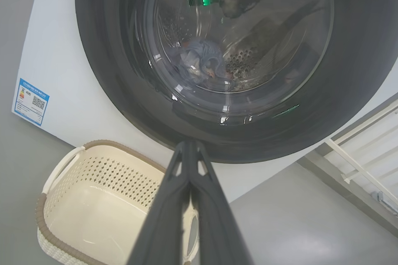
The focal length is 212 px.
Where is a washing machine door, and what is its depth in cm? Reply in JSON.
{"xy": [352, 87], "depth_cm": 33.5}
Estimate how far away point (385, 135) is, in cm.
149.5
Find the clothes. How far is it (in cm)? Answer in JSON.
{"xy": [200, 58], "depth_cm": 44.4}
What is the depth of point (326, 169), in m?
1.639
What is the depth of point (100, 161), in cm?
48.7
